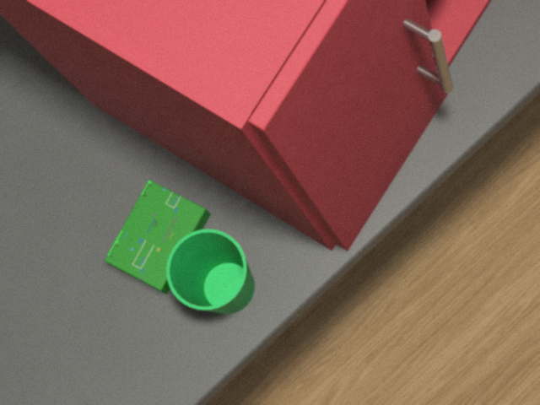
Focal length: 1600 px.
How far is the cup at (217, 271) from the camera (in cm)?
152.4
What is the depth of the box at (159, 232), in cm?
161.7
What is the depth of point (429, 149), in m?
1.629
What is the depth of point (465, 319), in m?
2.251
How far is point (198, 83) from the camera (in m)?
1.177
